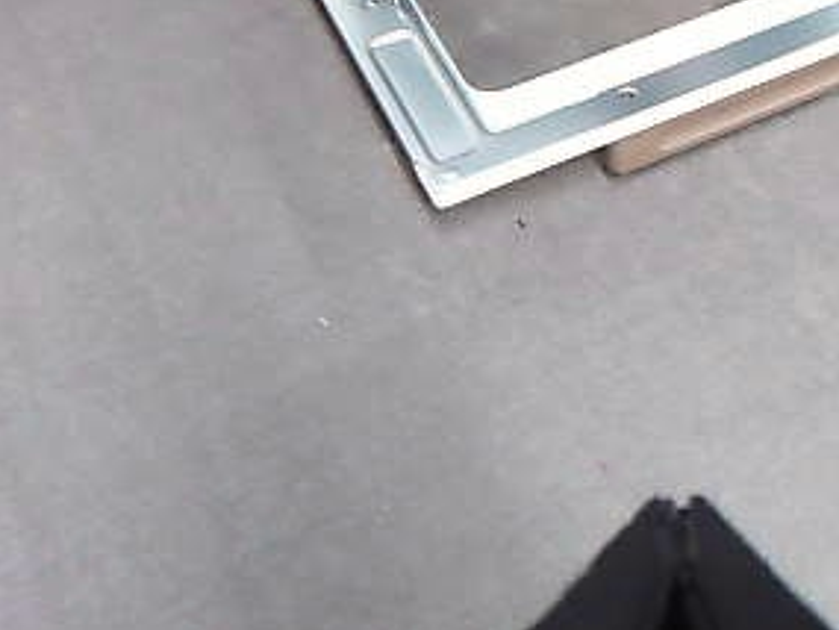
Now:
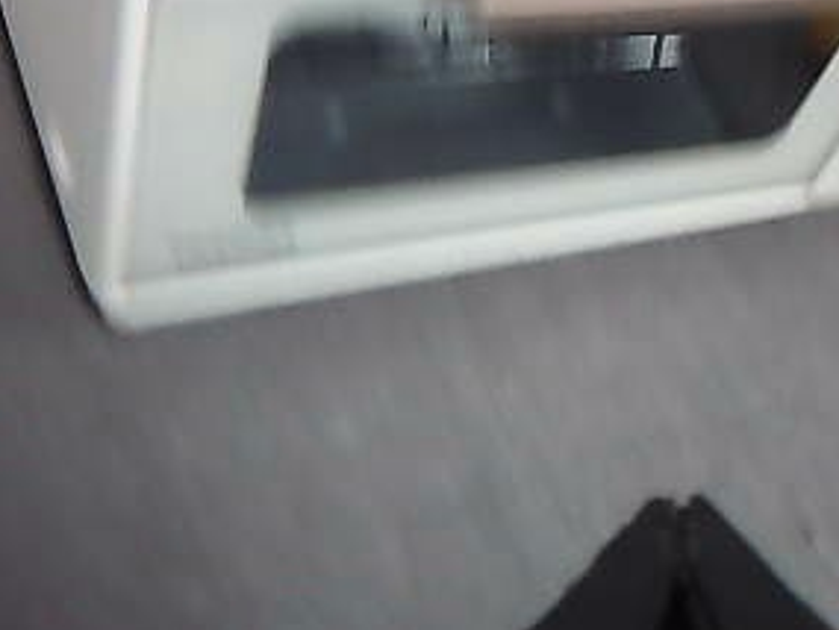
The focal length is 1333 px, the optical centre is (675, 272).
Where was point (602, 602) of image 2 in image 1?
on the gripper
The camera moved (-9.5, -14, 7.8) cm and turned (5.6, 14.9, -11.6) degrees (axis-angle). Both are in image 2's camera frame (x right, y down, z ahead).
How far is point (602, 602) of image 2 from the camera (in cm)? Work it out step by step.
In image 1: it moves with the camera, so can't triangulate
Depth ≈ 10.5 cm
